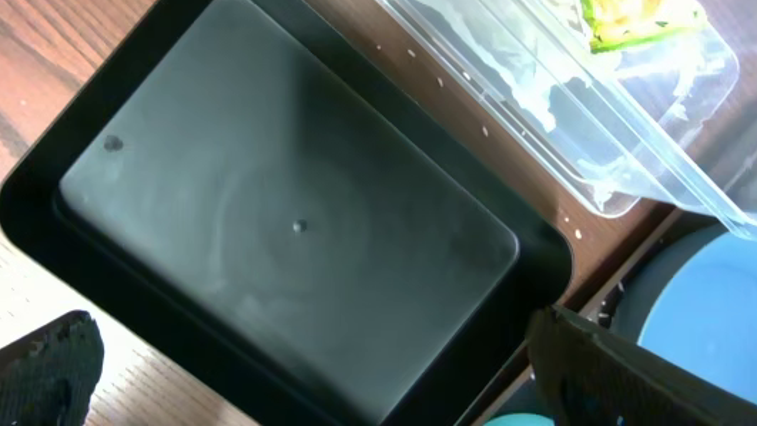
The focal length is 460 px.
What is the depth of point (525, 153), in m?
0.294
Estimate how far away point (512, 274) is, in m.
0.296
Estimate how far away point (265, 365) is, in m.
0.284
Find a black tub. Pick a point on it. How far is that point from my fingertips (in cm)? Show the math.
Where the fingertips would meet: at (306, 334), depth ≈ 9.5 cm
Black tub: at (281, 214), depth ≈ 27.8 cm
Forward = object depth - fingertip depth = 27.8 - 9.5 = 18.3 cm
Right of the fingertips ≈ -1.7 cm
Down from the fingertips ≈ -0.8 cm
Total distance = √(forward² + right² + down²) = √(18.3² + (-1.7)² + (-0.8)²) = 18.4 cm
